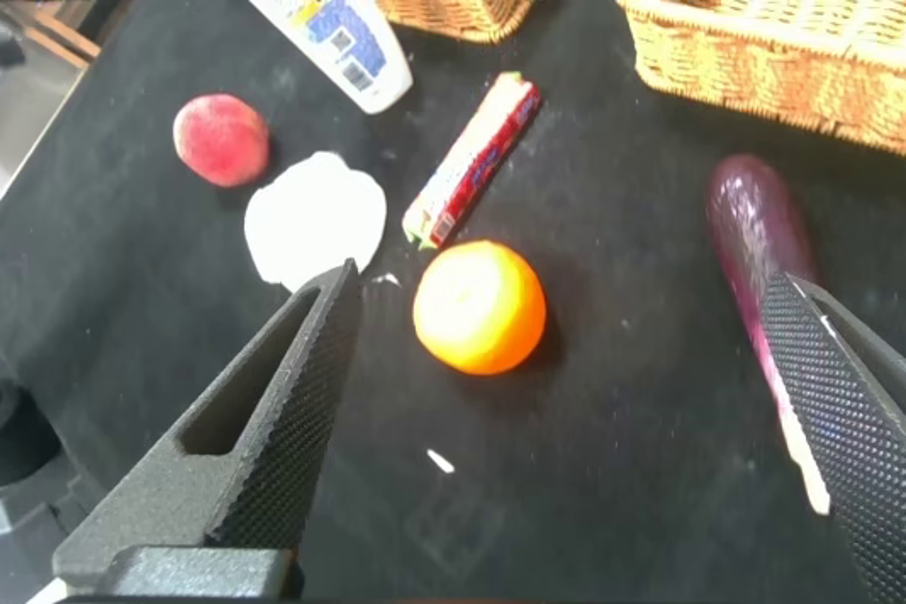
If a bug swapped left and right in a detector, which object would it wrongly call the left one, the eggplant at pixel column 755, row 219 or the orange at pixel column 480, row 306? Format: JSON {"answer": "the eggplant"}
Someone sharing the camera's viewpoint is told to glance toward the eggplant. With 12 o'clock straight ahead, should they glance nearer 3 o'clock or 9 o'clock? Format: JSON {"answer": "3 o'clock"}
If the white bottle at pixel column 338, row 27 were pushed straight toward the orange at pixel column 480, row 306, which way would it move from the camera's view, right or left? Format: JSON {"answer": "right"}
